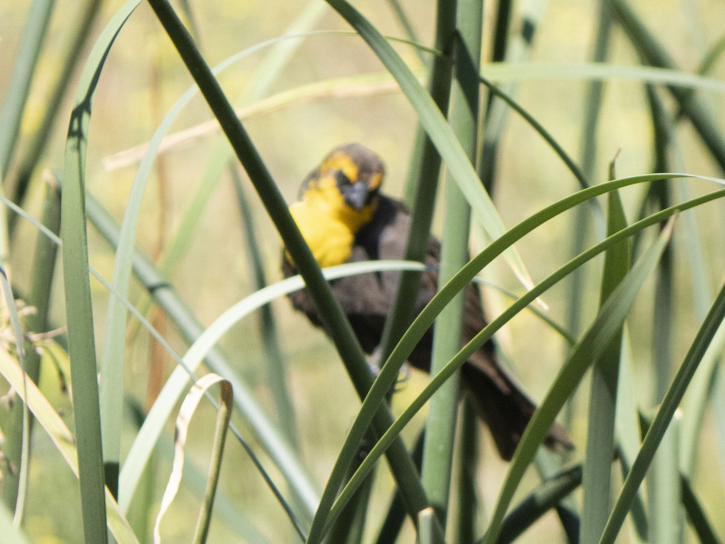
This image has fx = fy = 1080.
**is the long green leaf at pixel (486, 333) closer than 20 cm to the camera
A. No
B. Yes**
A

